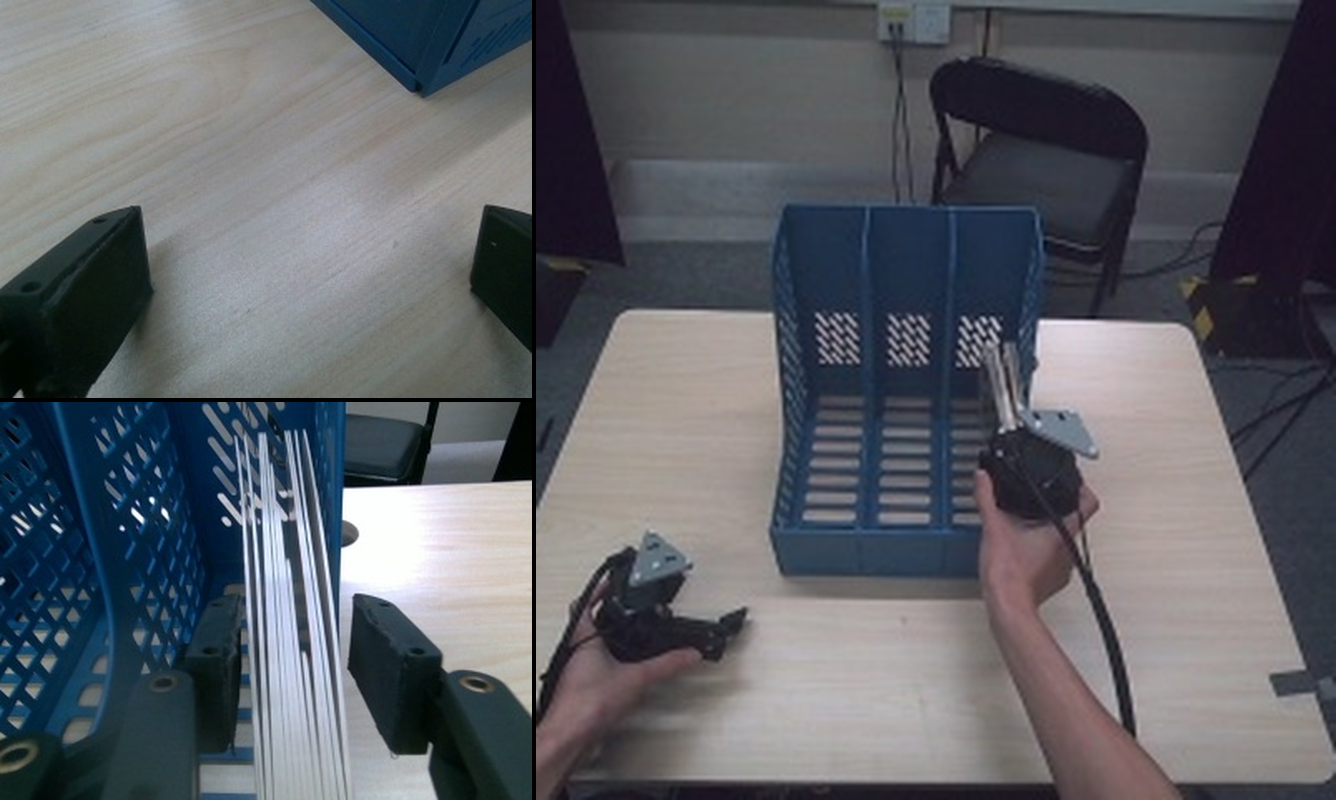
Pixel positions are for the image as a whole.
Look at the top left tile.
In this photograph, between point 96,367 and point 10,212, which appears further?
point 10,212

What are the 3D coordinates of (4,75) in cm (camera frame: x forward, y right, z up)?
(14.1, -10.1, 4.8)

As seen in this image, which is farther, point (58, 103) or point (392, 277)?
point (58, 103)

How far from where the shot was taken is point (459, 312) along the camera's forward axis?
97 mm

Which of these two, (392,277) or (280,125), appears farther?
(280,125)

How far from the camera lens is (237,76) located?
139 mm

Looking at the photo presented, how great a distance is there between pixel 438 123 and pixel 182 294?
0.339 ft

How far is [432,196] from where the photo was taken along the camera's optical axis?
4.46 inches

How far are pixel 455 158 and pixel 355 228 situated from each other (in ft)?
0.145

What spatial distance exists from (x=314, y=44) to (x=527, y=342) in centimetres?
12.4

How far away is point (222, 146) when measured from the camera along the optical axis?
0.124 meters

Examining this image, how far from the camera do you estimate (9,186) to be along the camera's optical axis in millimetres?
118

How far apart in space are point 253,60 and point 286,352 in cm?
10.8

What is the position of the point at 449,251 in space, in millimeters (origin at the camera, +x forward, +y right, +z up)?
(105, 54, -15)

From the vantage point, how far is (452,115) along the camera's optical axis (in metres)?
0.128

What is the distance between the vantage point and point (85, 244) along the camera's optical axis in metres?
0.070

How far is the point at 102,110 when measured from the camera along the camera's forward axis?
13.2 centimetres
